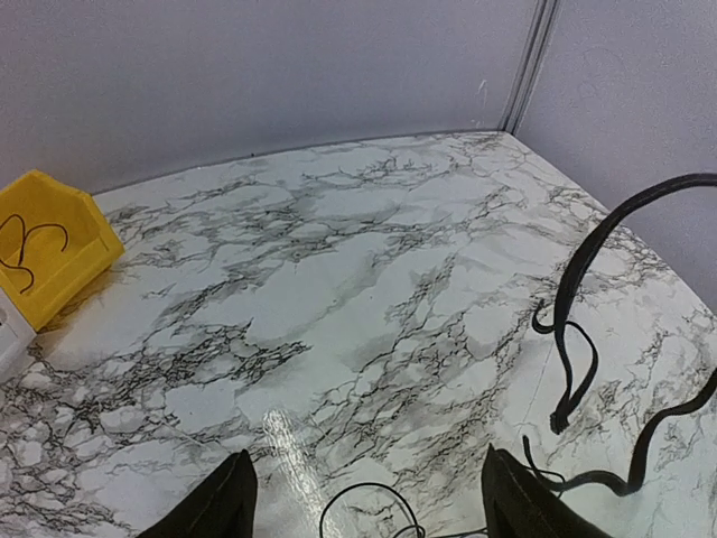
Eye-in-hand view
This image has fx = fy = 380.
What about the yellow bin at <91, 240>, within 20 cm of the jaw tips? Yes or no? no
